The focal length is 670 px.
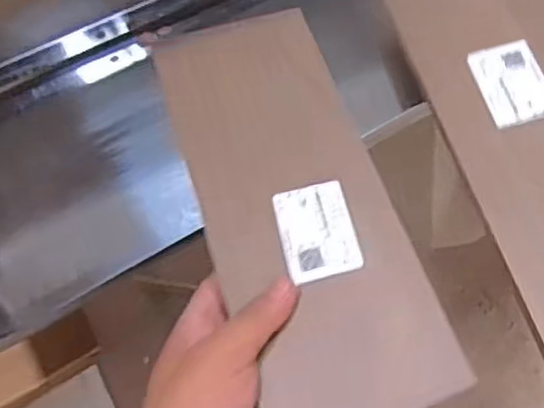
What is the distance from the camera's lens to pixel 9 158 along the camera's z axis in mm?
582

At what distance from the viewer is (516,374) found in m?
1.206

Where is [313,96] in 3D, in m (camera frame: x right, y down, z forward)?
(0.028, -0.071, 0.447)

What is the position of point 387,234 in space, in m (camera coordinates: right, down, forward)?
(0.067, 0.018, 0.386)

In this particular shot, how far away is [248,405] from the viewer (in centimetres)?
34.2

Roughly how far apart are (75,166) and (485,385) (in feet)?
2.983

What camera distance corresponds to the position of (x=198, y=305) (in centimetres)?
39.1

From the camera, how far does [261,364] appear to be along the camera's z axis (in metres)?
0.361

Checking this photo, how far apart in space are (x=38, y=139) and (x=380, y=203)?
0.312 m

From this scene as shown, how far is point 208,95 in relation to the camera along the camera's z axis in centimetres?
45.6

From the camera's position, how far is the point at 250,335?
0.353 m

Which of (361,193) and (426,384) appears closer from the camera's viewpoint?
(426,384)

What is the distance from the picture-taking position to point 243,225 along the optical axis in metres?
0.405

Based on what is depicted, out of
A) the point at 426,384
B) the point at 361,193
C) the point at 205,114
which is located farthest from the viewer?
the point at 205,114

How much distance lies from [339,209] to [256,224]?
0.048 m

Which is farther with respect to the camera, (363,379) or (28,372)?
(28,372)

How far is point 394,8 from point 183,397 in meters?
0.272

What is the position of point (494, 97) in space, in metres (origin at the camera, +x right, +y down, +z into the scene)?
(0.134, -0.064, 0.385)

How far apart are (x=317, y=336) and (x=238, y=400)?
0.175ft

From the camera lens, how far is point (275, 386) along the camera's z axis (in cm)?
35.5

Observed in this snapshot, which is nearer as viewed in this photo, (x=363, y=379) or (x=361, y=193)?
(x=363, y=379)

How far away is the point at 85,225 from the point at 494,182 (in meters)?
0.376

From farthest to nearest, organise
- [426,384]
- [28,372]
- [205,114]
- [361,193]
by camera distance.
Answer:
1. [28,372]
2. [205,114]
3. [361,193]
4. [426,384]
